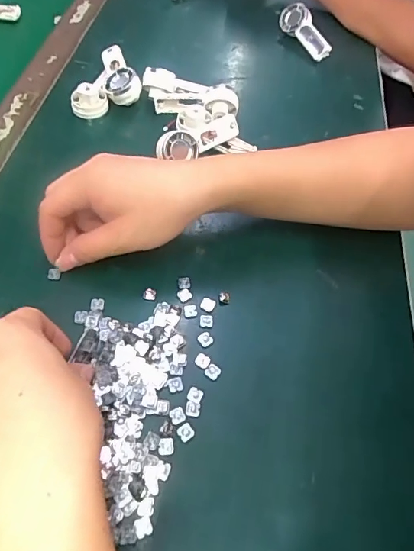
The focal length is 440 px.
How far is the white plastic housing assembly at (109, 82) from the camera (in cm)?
50.4
